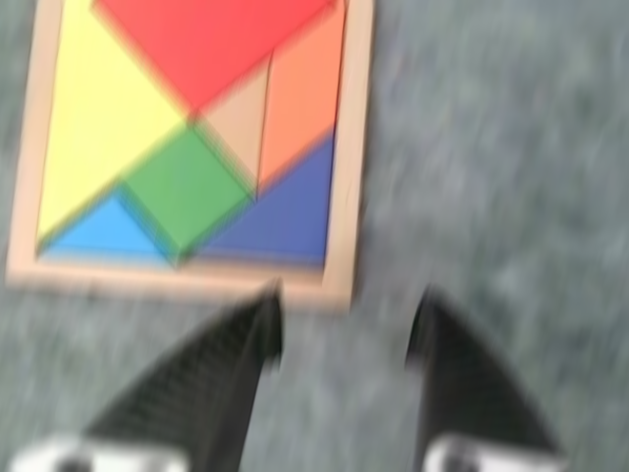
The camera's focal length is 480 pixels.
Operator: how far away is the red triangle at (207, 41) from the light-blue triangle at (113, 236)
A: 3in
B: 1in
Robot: A
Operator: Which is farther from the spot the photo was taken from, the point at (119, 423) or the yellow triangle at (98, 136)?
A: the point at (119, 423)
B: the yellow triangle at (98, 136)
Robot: B
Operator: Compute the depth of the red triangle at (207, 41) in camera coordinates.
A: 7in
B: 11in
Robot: A
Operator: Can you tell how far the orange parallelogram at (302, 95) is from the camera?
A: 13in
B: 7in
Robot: B
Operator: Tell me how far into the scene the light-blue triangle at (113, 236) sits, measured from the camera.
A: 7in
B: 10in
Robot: A
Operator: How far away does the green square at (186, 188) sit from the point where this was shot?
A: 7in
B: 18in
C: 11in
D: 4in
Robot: A
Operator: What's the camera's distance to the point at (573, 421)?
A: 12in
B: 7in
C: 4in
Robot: B
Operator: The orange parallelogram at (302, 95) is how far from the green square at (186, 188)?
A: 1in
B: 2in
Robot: B
